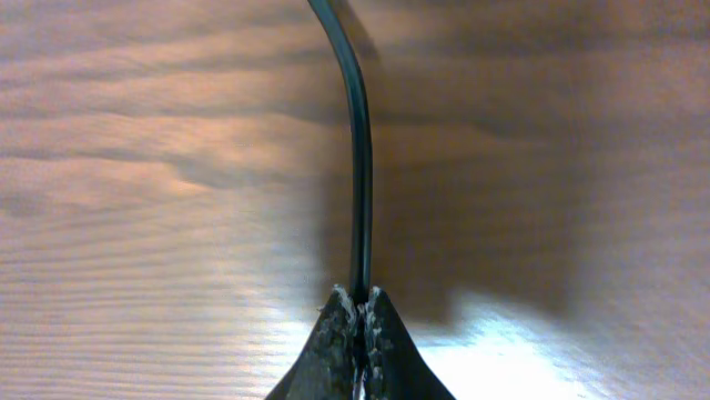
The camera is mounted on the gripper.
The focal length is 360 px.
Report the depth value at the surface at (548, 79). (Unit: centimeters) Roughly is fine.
Roughly 9 cm.

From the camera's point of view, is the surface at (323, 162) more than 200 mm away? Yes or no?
No.

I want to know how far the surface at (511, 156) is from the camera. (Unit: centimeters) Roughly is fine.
I'd estimate 9 cm.

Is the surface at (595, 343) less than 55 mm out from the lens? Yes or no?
No.

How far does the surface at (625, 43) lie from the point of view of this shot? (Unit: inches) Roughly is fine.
3 in from the camera.

